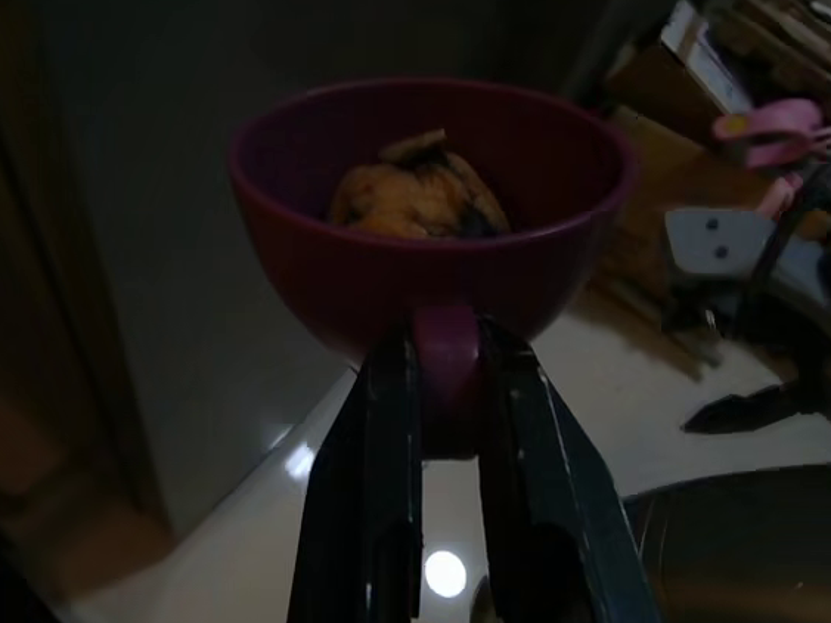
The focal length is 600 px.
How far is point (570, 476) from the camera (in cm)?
7.2
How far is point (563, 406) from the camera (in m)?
0.080
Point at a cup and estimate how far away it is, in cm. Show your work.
Pixel: (430, 207)
Edges: (272, 111), (569, 300)
Apparent span = sqrt((569 - 272)^2 + (300 - 111)^2) = 352 px
True span ≈ 7.9 cm
Depth = focal length * true span / apparent span = 600 * 7.9 / 352 = 13.5 cm
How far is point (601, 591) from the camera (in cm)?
6.1
